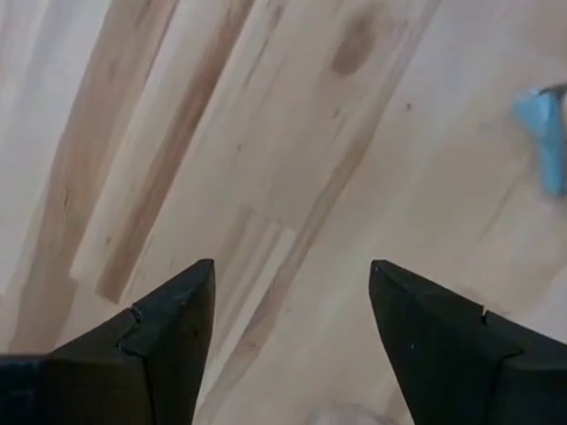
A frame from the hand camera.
Input: The spot at <197, 339> or the spot at <476, 359>, which one's closer?
Output: The spot at <476, 359>
Input: For the log: distance between the spot at <50, 86> and the spot at <326, 66>?
Output: ~7.4 inches
Input: So how far away from us is the spot at <326, 66> in this picture?
Output: ~8.8 inches
Input: In this image, is the spot at <50, 86> over 20 inches away from the camera?
Output: No
Input: So how far away from us is the spot at <311, 132> in this picture?
Output: ~9.0 inches
Input: How far is it from the spot at <311, 132> over to the spot at <21, 213>?
Output: ~8.7 inches
Input: Find the depth of the spot at <90, 17>.
Output: ~9.5 inches
Input: How far into the scene is the spot at <21, 213>, counting from the camera?
Output: ~10.6 inches
